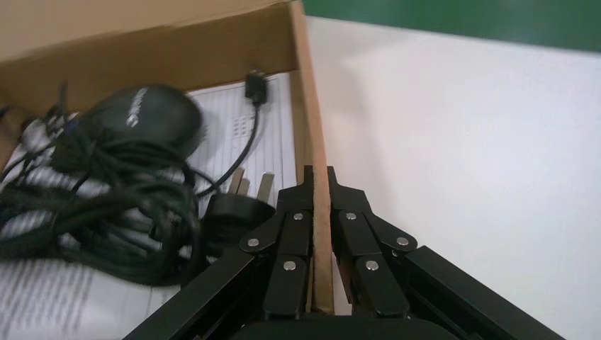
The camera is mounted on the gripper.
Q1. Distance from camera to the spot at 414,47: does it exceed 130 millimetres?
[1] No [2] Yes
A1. 2

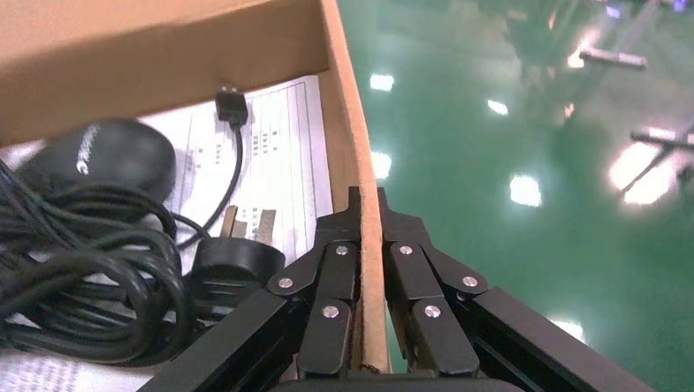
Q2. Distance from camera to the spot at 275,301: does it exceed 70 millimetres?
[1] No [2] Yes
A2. 2

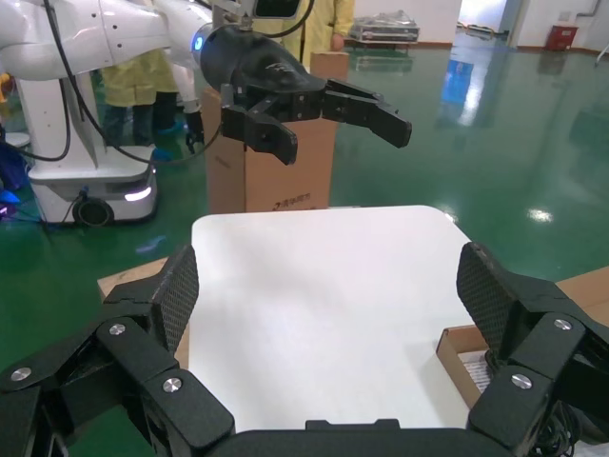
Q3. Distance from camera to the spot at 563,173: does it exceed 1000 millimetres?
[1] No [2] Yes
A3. 2

